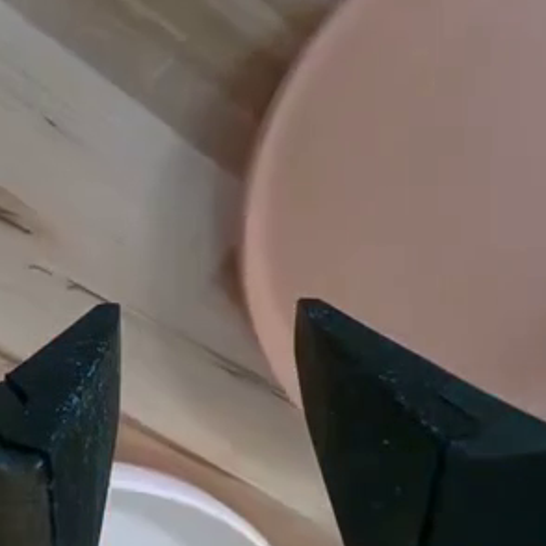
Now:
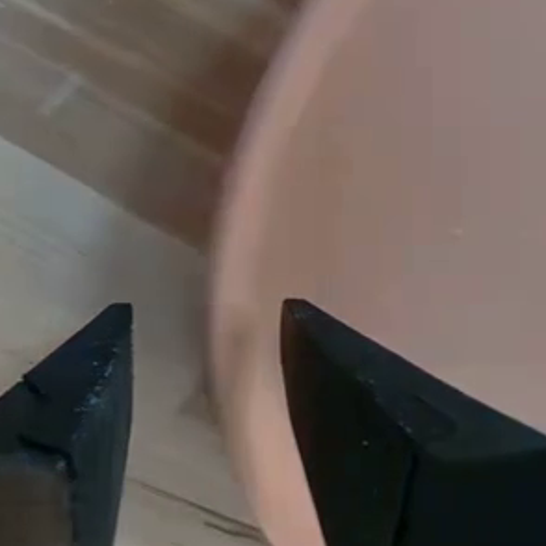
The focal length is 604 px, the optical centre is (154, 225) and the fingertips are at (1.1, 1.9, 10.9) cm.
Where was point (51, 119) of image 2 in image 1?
[153, 84]
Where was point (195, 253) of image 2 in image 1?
[233, 178]
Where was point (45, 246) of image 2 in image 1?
[137, 162]
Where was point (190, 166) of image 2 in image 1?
[233, 121]
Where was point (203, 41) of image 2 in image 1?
[246, 45]
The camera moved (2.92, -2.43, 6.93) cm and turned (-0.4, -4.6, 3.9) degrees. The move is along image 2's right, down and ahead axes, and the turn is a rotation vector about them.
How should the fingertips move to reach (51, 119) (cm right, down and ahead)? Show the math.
Match in image 1: (153, 84)
Lens distortion: small
Corrected for the turn = (153, 84) rotated by (0.4, 4.6, -3.9) degrees = (192, 78)
Shift in x = 192 − 51 = 141 px
Pixels from centre = 192 − 154 = 38 px
Depth = (focal length × move right − pixels from centre × move ahead) ÷ shift = (604 × 2.92 − 38 × 6.93) ÷ 141 = (1763.68 − 263.34) ÷ 141 = 1500.34 ÷ 141 = 10.6 cm
Right of the camera = (x − centre x) × depth ÷ focal length = (51 − 154) × 10.6 ÷ 604 = -1.8 cm
Down from the camera = (y − centre y) × depth ÷ focal length = (119 − 225) × 10.6 ÷ 604 = -1.9 cm
Offset = (right, down, depth) − fingertips = (-1.8, -1.9, 10.6) − (1.1, 1.9, 10.9) = (-2.9, -3.8, -0.3) cm
Would closing now pinch that exact spot? no
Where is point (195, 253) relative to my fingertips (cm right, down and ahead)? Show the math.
Match in image 1: (233, 178)
Lens distortion: small
Corrected for the turn = (233, 178) rotated by (0.4, 4.6, -3.9) degrees = (279, 166)
Shift in y = 166 − 253 = -87 px
Pixels from centre = 166 − 225 = -59 px
Depth = (focal length × move down − pixels from centre × move ahead) ÷ shift = (604 × (-2.43) − (-59) × 6.93) ÷ (-87) = (-1467.72 − (-408.87)) ÷ (-87) = -1058.85 ÷ (-87) = 12.2 cm
Right of the camera = (x − centre x) × depth ÷ focal length = (195 − 154) × 12.2 ÷ 604 = 0.8 cm
Down from the camera = (y − centre y) × depth ÷ focal length = (253 − 225) × 12.2 ÷ 604 = 0.6 cm
Offset = (right, down, depth) − fingertips = (0.8, 0.6, 12.2) − (1.1, 1.9, 10.9) = (-0.3, -1.3, 1.3) cm
Would closing now pinch that exact spot? no
